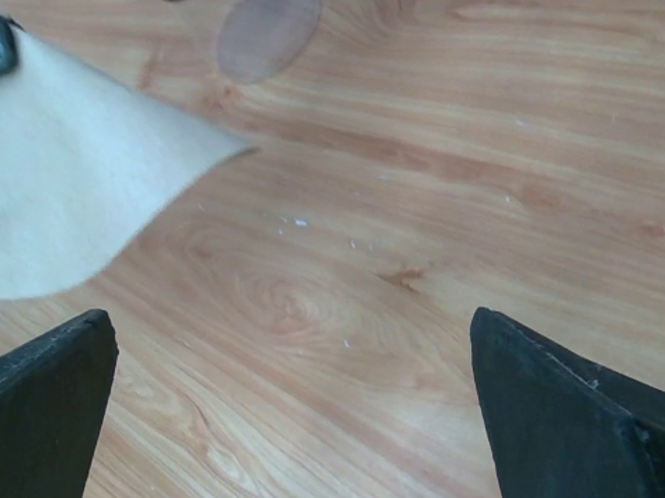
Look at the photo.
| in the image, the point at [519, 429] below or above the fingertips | below |
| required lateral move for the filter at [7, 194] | left |
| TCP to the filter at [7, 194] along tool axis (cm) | 4.1 |
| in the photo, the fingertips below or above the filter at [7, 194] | below |
